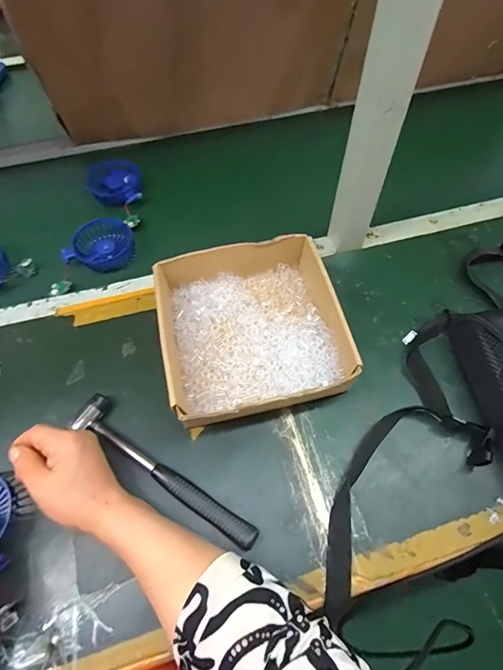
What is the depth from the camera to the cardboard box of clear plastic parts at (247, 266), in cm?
49.2
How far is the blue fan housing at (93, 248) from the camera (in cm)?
60.6
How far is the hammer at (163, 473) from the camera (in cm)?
43.2
